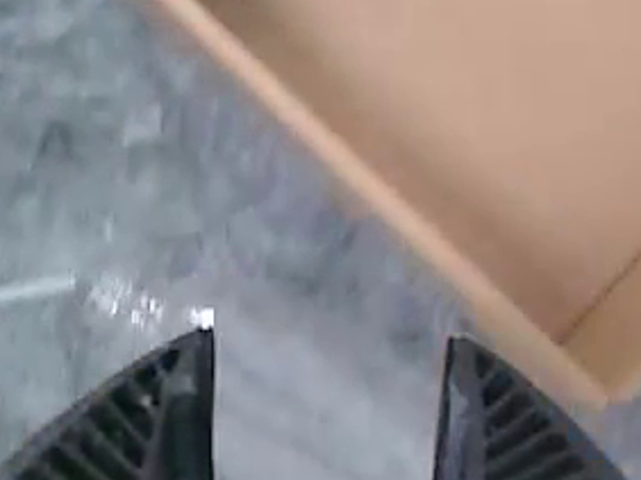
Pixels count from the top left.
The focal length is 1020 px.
Report the point-to-point distance between the spot at pixel (567, 53) and the box at pixel (337, 171). Measure in cm. Tell me briefly. It comes to 9.0 cm.
Report the point-to-point distance between the spot at pixel (271, 387) and the spot at pixel (358, 447). Measure in cm. Tell me briefly. It comes to 2.8 cm.
Report the point-to-point distance between the spot at pixel (310, 330) and the spot at pixel (487, 208). Measure in cm. Tell me briefly. It comes to 5.9 cm.
Report the point-to-point distance between the spot at pixel (260, 55) and the spot at pixel (278, 324). Measure in cm. Tell me briefly. It comes to 7.2 cm.
Does the camera see the box at pixel (337, 171) at a greater distance than the spot at pixel (278, 324)? Reply YES or NO. NO.
